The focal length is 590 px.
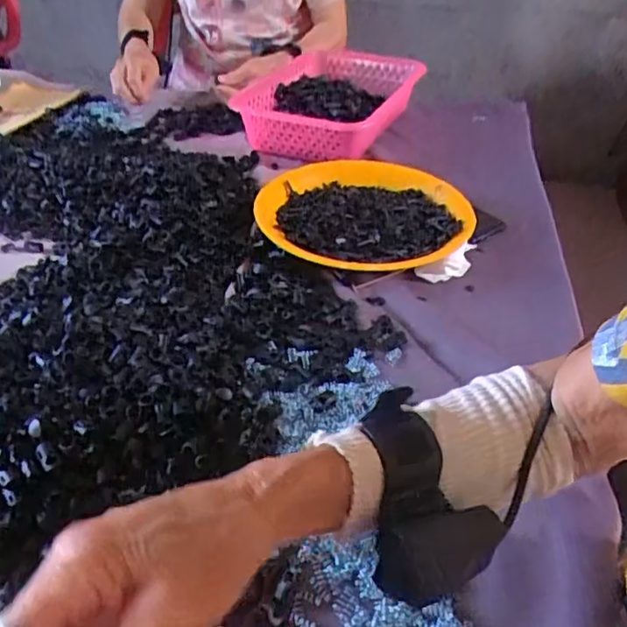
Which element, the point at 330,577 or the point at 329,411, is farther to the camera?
the point at 329,411

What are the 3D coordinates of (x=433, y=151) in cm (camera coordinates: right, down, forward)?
(18.3, -24.7, 89.3)

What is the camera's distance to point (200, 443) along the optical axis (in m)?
0.416

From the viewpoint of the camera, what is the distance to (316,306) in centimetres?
57.5

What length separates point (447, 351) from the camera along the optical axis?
1.765 ft

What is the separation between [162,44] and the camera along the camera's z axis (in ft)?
3.384

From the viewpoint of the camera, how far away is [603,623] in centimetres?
35.3

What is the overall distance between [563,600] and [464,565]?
0.114m

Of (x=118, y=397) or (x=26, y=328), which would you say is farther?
(x=26, y=328)

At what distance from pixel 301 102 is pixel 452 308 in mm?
489

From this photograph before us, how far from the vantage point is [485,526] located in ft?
1.015

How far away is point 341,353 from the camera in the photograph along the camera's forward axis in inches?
20.95

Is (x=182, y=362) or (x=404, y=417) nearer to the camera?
(x=404, y=417)

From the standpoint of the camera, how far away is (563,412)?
1.099ft

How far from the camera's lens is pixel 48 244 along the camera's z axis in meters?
0.686

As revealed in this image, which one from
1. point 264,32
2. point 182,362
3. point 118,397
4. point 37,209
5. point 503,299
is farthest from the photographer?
point 264,32

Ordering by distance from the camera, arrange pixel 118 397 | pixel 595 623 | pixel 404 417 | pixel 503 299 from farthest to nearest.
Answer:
1. pixel 503 299
2. pixel 118 397
3. pixel 595 623
4. pixel 404 417

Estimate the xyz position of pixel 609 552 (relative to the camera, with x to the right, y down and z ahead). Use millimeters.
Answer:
(192, 155, 381)

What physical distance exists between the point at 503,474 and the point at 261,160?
615mm

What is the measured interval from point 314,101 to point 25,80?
0.569 meters

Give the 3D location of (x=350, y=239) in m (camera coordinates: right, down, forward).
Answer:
(0.041, -0.081, 0.644)

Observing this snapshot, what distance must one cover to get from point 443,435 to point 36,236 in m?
0.572

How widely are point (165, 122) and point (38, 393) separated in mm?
613
